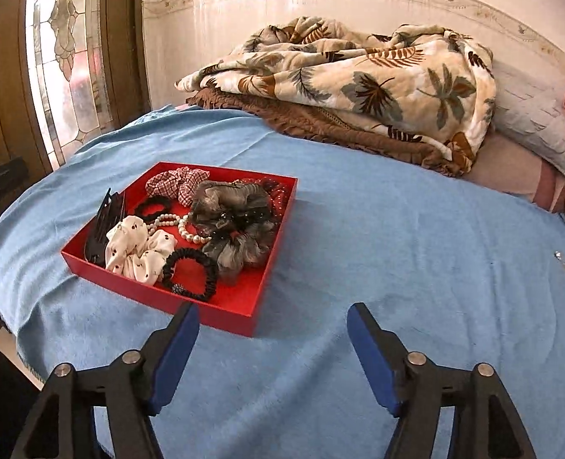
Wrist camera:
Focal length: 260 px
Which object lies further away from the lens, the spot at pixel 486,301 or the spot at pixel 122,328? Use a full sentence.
Of the spot at pixel 486,301 and the spot at pixel 122,328, the one sitting further away is the spot at pixel 486,301.
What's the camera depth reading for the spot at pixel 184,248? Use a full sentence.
The spot at pixel 184,248 lies at roughly 239 mm from the camera.
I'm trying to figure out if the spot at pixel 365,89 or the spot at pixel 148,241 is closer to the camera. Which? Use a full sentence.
Measured from the camera, the closer of the spot at pixel 365,89 and the spot at pixel 148,241 is the spot at pixel 148,241.
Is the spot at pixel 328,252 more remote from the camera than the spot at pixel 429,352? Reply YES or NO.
YES
